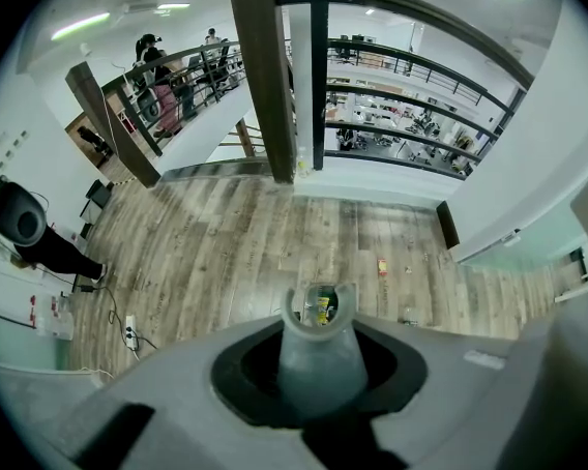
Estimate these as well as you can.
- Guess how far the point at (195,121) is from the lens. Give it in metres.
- roughly 1.859 metres
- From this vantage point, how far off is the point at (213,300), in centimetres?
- roughly 78.7 centimetres
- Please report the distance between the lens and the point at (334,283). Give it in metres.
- roughly 0.765 metres
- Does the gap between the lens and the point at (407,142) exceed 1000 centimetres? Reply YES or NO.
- NO
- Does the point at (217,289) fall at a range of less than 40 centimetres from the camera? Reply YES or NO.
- NO
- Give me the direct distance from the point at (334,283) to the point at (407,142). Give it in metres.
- roughly 6.866 metres
